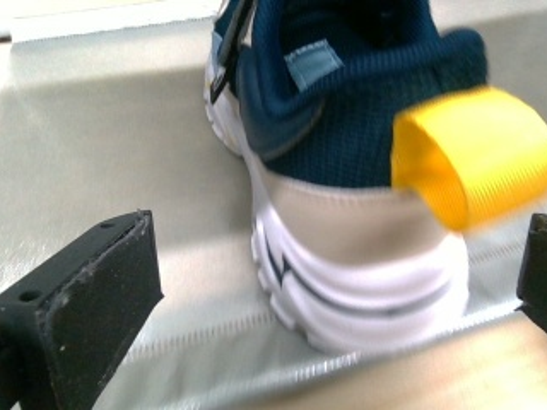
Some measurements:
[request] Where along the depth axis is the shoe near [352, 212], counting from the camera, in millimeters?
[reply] 100 millimeters
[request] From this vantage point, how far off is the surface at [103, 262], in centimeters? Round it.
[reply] 7 centimeters
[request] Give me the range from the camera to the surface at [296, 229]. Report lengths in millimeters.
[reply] 117 millimeters
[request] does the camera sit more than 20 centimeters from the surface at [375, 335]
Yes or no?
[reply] No
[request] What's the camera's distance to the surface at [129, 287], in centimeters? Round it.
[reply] 8 centimeters
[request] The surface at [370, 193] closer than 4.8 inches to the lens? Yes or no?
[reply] Yes
